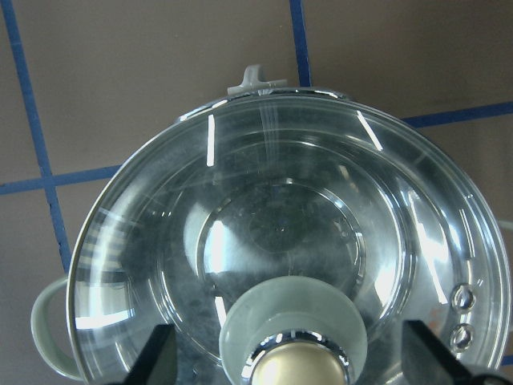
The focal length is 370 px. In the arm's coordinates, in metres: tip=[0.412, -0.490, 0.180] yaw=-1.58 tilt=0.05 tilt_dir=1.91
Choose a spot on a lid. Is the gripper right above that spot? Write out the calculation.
Lid: at (269, 184)
Where the gripper would land: (286, 329)
Offset right in the image ≈ -0.008 m
Offset up in the image ≈ 0.054 m
Image right, in the arm's axes = (cos(yaw), sin(yaw)) = (cos(-1.58), sin(-1.58)) = (-0.009, -1.000)
Image up, in the arm's axes = (-sin(yaw), cos(yaw)) = (1.000, -0.009)
Move = offset right × image right + offset up × image up = -0.008 × (-0.009, -1.000) + 0.054 × (1.000, -0.009) = (0.054, 0.008) m
Target = tip + move = (0.412, -0.490) + (0.054, 0.008) = (0.466, -0.482) m
Length of the move = √(0.054² + 0.008²) = 0.055 m
Lined up (within 0.02 m)? 0.055 ≥ 0.02, so no
